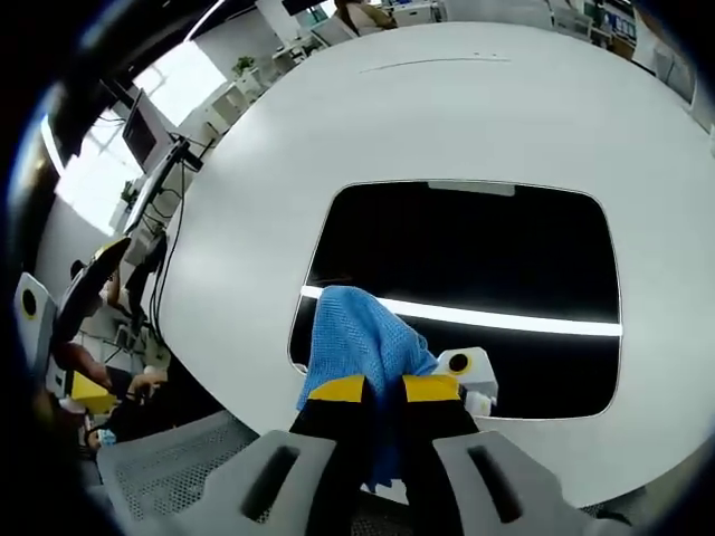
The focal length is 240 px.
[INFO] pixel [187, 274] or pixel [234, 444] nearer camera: pixel [234, 444]
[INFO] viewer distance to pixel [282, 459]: 4.8 cm
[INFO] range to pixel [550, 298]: 11.2 cm
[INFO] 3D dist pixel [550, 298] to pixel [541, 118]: 21.4 cm
